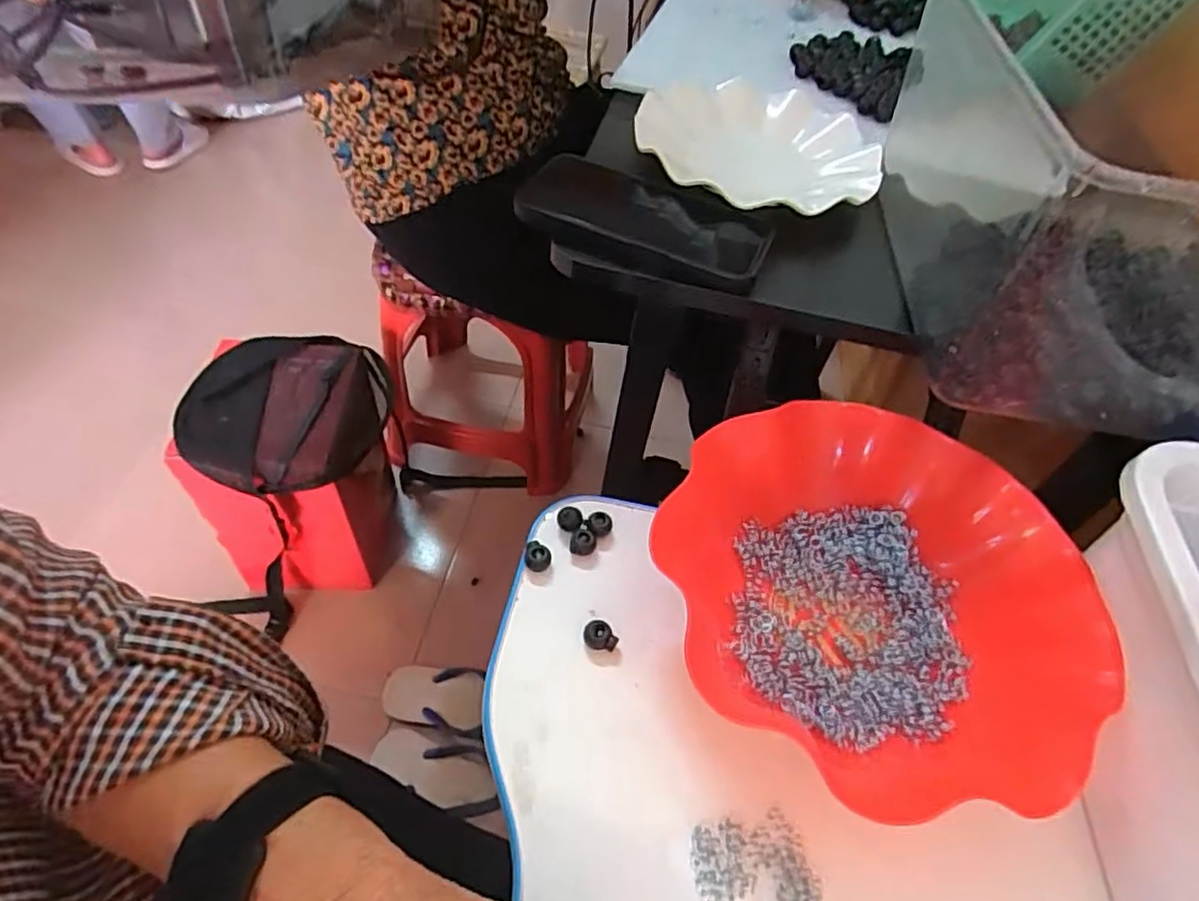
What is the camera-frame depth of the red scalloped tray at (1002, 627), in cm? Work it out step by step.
Opposite edges: (686, 647), (1122, 647)
Actual span parallel to the image plane ≈ 24.2 cm
Apparent span = 1122 − 686 = 436 px
Focal length ≈ 660 px
Distance = focal length × actual span / apparent span = 660 × 24.2 / 436 = 36.6 cm
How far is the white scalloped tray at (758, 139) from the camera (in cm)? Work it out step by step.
Opposite edges: (634, 128), (881, 166)
Actual span parallel to the image plane ≈ 19.2 cm
Apparent span = √((881 − 634)² + (166 − 128)²) = 250 px
Distance = focal length × actual span / apparent span = 660 × 19.2 / 250 = 50.7 cm
